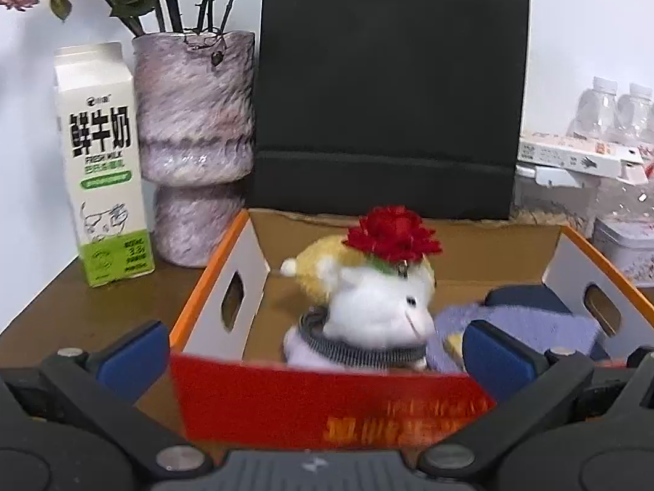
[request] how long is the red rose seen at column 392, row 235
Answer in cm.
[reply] about 5.6 centimetres
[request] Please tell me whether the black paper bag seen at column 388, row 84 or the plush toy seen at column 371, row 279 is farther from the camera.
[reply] the black paper bag
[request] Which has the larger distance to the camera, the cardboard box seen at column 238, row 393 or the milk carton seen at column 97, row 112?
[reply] the milk carton
